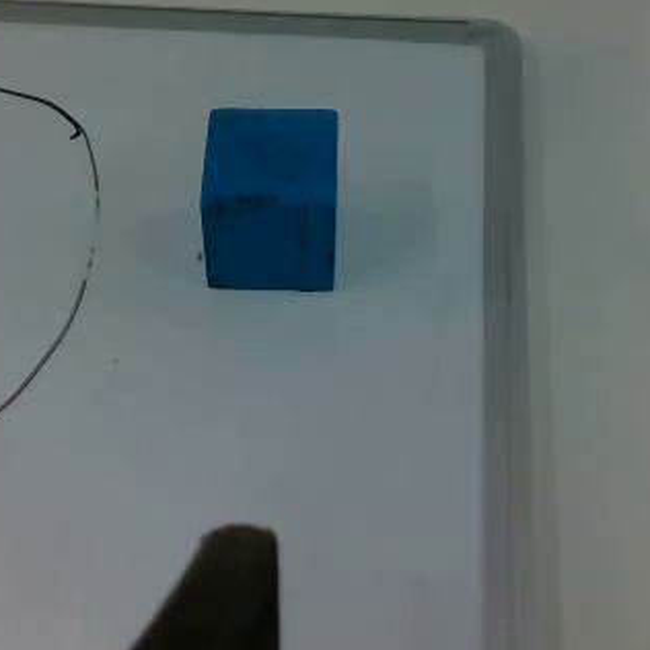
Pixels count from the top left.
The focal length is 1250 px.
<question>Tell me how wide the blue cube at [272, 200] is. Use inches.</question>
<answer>1.9</answer>
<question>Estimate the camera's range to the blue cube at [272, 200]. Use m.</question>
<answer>0.438</answer>
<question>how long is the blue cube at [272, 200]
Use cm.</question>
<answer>6.7</answer>
